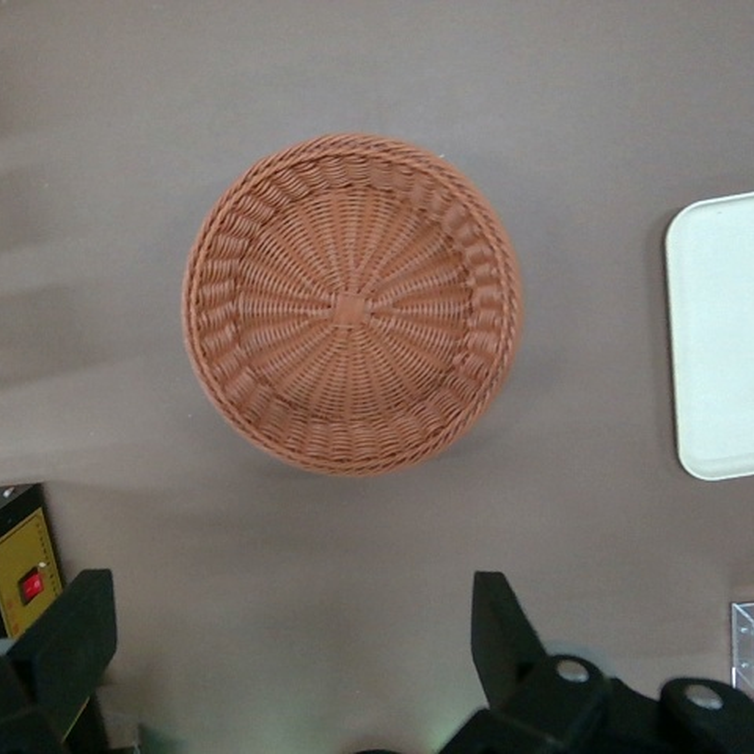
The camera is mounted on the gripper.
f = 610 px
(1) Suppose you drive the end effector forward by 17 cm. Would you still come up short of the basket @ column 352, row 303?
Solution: yes
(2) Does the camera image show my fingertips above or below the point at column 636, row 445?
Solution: below
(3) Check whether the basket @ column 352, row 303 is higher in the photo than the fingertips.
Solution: yes
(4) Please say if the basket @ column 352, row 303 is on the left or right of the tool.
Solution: right
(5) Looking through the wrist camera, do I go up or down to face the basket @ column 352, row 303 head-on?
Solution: up
